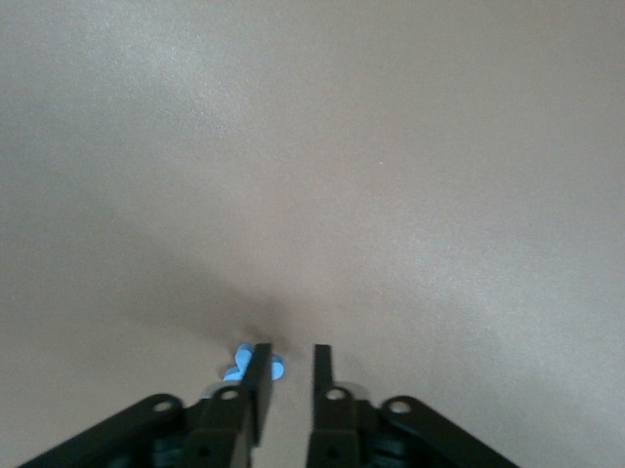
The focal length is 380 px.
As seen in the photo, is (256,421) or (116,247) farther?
(116,247)

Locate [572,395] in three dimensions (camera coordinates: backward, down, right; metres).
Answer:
(-0.197, 0.083, 0.135)

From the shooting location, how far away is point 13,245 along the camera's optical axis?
0.18 metres

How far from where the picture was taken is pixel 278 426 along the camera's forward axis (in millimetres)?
191

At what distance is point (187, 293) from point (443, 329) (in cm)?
12.9

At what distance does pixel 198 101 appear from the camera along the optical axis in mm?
177

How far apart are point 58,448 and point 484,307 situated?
0.18 m

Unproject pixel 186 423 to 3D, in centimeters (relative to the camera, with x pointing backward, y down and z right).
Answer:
(-11.1, 5.5, -3.8)

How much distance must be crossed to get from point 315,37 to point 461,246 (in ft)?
0.40

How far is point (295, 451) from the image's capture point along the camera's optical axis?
19.2cm

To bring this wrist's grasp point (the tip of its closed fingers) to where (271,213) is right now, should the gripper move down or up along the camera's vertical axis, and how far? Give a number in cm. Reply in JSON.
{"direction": "up", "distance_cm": 7.4}

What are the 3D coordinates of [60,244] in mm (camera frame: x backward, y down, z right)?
(-179, 3, -122)

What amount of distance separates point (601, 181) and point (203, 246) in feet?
0.66

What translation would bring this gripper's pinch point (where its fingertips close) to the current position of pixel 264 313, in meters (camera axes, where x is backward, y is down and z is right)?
(-0.022, -0.025, -0.015)

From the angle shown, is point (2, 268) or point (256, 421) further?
point (2, 268)

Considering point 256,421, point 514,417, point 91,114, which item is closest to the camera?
point 256,421

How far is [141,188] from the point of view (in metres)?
0.18

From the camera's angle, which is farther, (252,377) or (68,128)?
(68,128)

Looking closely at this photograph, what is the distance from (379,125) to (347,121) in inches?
0.61

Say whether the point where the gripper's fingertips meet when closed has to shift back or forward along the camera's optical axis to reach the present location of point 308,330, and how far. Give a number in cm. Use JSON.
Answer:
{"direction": "forward", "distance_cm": 2.3}

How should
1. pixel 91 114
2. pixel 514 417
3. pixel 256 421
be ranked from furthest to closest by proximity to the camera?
pixel 514 417 → pixel 91 114 → pixel 256 421

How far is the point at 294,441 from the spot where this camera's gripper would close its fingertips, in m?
0.05

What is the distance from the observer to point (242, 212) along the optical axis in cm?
18.2

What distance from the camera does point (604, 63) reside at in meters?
0.18

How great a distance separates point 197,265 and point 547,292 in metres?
0.18

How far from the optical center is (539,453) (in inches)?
7.81

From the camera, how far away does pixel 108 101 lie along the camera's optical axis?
6.89 inches
